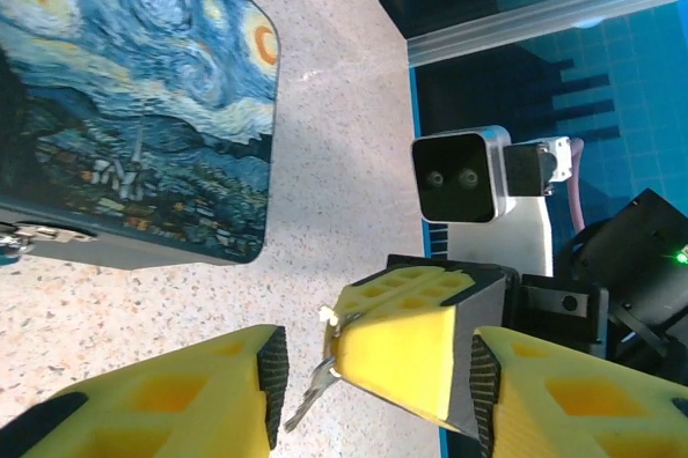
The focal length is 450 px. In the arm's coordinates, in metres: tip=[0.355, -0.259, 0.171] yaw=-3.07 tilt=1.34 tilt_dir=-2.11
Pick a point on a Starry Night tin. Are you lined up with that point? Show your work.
Starry Night tin: pixel (127, 91)
Going straight down, the gripper lands at: (87, 356)
Gap right in the picture ≈ -0.012 m (measured in the arm's xy plane; from this camera angle, the point appears right of the landing spot)
Gap up in the picture ≈ 0.082 m
Picture right, in the arm's axes = (cos(yaw), sin(yaw)) = (cos(-3.07), sin(-3.07)) = (-0.997, -0.072)
Picture up, in the arm's axes = (-sin(yaw), cos(yaw)) = (0.072, -0.997)
Move = gap right * picture right + gap up * picture up = -0.012 * (-0.997, -0.072) + 0.082 * (0.072, -0.997) = (0.018, -0.081) m
New position = tip + move = (0.355, -0.259) + (0.018, -0.081) = (0.373, -0.340) m
Length of the move = sqrt(0.018^2 + (-0.081)^2) = 0.083 m
Lined up (within 0.02 m)? 0.083 >= 0.02, so no
